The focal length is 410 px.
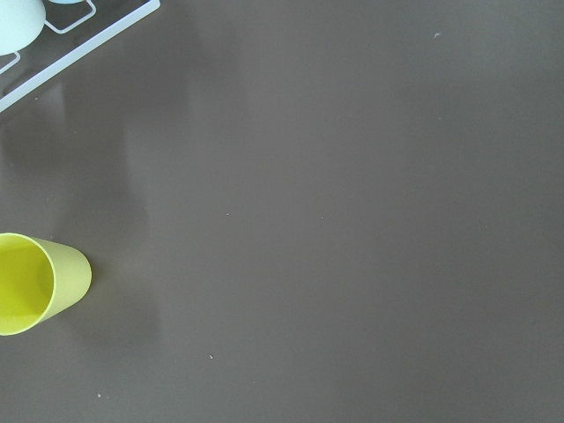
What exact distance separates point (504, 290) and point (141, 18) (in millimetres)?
438

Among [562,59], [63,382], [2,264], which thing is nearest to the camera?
[2,264]

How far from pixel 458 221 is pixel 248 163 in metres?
0.208

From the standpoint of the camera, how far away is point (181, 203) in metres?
0.390

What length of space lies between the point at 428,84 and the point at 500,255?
0.585ft

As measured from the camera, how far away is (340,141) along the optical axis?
395 mm

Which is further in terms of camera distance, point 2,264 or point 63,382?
point 63,382

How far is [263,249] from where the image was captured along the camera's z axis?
38.7cm

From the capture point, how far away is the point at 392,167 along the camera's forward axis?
15.50 inches

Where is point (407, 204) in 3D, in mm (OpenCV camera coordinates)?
(119, -9, 391)

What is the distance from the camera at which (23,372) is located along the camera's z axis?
0.378 m

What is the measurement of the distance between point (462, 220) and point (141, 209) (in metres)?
0.305

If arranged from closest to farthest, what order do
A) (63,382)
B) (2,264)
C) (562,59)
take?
(2,264), (63,382), (562,59)

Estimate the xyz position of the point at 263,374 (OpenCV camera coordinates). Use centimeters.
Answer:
(-1.7, 14.8, 37.9)

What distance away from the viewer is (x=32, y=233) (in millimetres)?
387

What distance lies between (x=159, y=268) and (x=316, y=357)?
0.169 metres

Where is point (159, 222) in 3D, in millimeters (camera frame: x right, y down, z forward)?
(-116, 8, 389)

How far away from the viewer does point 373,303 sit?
38.4cm

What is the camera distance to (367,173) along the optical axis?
15.48 inches

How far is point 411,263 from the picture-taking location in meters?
0.387

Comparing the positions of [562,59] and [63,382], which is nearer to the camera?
[63,382]

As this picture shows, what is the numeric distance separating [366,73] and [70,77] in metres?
0.288
